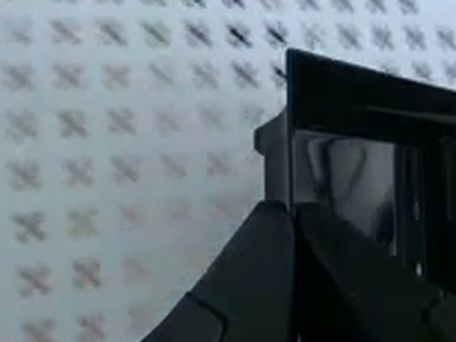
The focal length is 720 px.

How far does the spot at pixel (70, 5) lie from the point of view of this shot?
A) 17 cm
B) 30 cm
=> A)
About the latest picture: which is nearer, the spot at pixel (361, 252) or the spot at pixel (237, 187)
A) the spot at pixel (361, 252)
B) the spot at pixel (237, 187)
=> A)
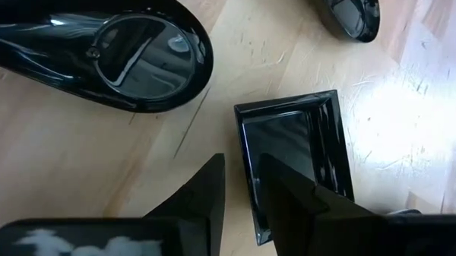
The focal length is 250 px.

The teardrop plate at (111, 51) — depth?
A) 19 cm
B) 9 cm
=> B)
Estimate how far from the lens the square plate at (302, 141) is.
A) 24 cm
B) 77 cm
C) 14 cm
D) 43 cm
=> C)
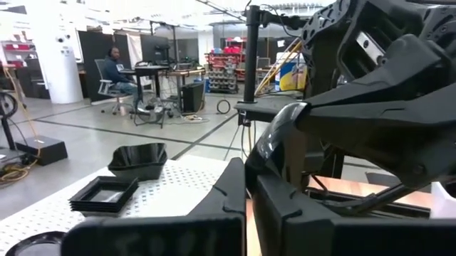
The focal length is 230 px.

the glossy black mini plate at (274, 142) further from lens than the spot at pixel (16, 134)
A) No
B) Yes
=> A)
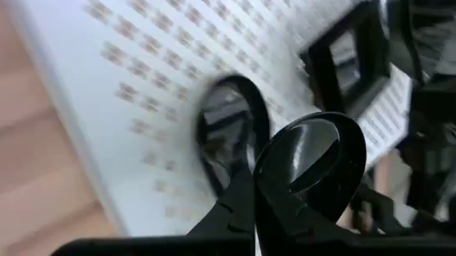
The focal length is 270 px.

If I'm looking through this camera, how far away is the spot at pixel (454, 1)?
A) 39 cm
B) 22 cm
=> B)
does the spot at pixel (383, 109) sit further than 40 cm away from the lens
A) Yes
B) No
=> B)
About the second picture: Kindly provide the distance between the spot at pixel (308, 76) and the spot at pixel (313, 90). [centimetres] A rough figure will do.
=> 1 cm
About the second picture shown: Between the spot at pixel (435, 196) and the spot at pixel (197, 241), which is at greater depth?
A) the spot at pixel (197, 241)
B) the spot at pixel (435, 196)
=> B)
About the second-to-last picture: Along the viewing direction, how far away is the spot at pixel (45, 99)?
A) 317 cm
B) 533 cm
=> B)
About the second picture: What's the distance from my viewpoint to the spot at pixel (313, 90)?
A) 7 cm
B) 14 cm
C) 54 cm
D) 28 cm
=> B)
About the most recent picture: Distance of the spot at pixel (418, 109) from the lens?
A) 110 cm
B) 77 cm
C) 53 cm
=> B)
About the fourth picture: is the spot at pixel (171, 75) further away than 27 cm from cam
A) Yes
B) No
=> B)
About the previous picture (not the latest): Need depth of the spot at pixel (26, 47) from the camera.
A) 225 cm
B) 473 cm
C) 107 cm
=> B)
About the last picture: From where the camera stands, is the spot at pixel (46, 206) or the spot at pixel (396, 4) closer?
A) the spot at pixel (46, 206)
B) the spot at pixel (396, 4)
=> B)
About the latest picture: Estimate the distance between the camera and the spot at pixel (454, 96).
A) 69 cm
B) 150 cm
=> A)
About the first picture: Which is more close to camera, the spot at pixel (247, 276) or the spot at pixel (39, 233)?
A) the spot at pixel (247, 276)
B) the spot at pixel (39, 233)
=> A)
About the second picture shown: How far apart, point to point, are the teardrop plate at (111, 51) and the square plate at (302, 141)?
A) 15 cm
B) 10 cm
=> B)
